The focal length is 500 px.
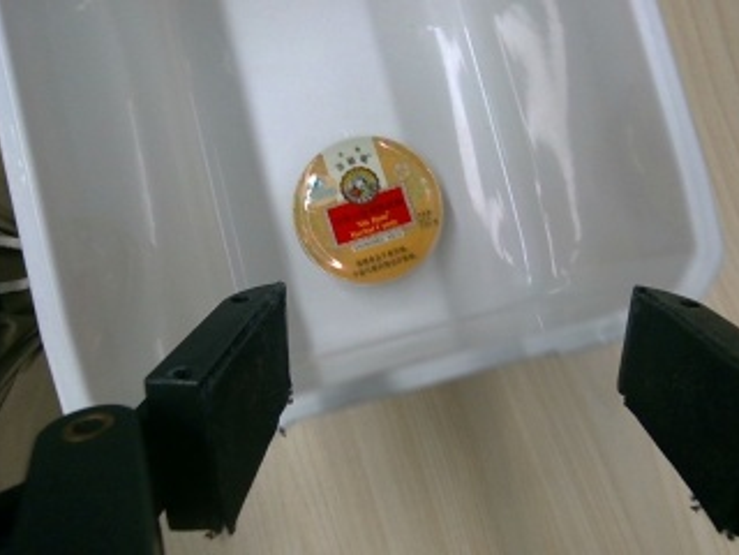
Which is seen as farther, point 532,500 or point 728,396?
point 532,500

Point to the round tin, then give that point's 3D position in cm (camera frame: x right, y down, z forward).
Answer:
(368, 216), at (0.0, -2.9, 23.6)

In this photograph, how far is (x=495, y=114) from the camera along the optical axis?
26.6 cm

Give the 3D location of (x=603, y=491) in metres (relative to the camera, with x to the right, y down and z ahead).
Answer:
(0.121, 0.110, 0.249)

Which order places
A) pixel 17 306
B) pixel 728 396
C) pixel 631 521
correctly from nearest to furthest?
1. pixel 728 396
2. pixel 631 521
3. pixel 17 306

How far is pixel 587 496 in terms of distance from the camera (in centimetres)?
25.0

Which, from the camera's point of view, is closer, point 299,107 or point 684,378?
point 684,378

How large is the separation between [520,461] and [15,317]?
0.330 metres

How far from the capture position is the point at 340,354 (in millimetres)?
257

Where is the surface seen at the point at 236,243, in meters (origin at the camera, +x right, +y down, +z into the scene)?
(-0.068, -0.017, 0.264)

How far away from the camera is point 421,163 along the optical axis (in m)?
0.239

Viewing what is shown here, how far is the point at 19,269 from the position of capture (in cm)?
35.2

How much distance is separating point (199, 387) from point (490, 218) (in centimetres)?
21.7

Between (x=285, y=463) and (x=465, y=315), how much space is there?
0.388 feet

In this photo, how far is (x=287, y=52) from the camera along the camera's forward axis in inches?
10.83

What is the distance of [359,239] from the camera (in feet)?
0.773

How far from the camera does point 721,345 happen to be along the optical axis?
7.1 centimetres

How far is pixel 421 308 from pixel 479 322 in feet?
0.100
